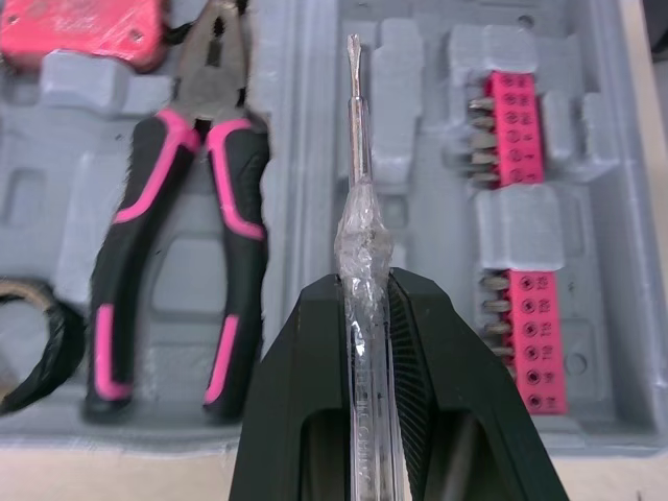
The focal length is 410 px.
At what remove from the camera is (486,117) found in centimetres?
14.9

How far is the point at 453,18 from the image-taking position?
165 mm

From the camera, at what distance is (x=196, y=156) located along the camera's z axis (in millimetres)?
146

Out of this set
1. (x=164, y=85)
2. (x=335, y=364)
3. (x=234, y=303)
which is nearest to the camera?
(x=335, y=364)

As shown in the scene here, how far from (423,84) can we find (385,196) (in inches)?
1.96

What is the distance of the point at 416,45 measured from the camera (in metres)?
0.15

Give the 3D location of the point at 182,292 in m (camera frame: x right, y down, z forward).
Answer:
(-0.049, 0.014, 0.137)

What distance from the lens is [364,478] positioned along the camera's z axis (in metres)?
0.09

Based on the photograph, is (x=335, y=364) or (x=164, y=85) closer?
(x=335, y=364)

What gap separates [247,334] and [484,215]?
0.09m

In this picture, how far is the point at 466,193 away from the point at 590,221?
0.05 m

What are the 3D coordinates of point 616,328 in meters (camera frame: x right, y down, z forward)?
(0.095, 0.026, 0.136)

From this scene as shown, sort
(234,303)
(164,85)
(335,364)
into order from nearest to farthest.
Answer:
(335,364), (234,303), (164,85)

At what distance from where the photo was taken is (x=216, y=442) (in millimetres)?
122

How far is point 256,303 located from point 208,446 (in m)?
0.04

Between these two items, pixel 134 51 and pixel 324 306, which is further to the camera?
pixel 134 51

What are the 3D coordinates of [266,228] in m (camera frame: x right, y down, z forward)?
(-0.022, -0.008, 0.139)

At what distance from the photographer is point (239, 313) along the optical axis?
0.430ft

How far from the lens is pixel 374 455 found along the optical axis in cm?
8.5

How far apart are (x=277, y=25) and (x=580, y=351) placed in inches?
6.32

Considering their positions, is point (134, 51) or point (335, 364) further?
point (134, 51)

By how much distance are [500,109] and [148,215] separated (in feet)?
0.42

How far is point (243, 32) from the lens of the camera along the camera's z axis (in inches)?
6.23
